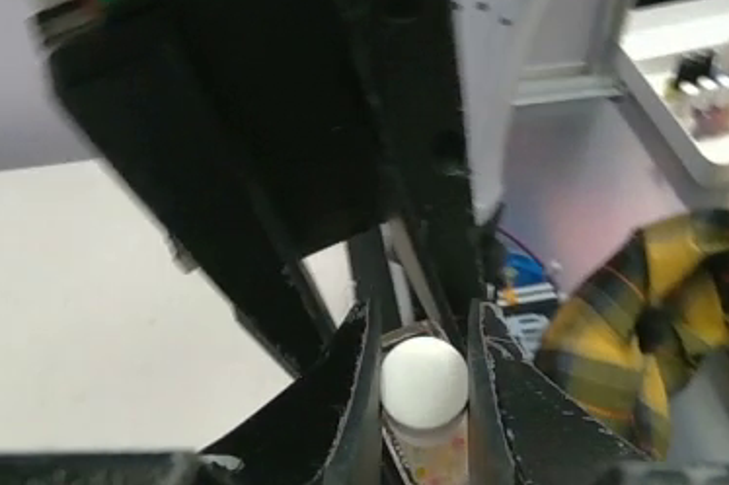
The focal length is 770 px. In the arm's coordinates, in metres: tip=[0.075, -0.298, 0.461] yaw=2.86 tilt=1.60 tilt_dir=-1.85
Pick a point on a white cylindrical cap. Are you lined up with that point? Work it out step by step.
White cylindrical cap: at (422, 371)
Where the gripper would land if lowered vertically: below the picture
Gap right in the picture ≈ -0.001 m
Gap up in the picture ≈ -0.018 m, after correcting for the viewing angle (in raw pixels, the point is above the landing spot)
Picture right, in the arm's axes = (cos(yaw), sin(yaw)) = (cos(2.86), sin(2.86)) = (-0.961, 0.278)
Picture up, in the arm's axes = (-sin(yaw), cos(yaw)) = (-0.278, -0.961)
Move = gap right · picture right + gap up · picture up = -0.001 · (-0.961, 0.278) + (-0.018) · (-0.278, -0.961) = (0.006, 0.017) m
Target = tip + move = (0.075, -0.298) + (0.006, 0.017) = (0.081, -0.281) m
Length of the move = √(0.006² + 0.017²) = 0.018 m
Lined up (within 0.02 m)? 0.018 < 0.02, so yes
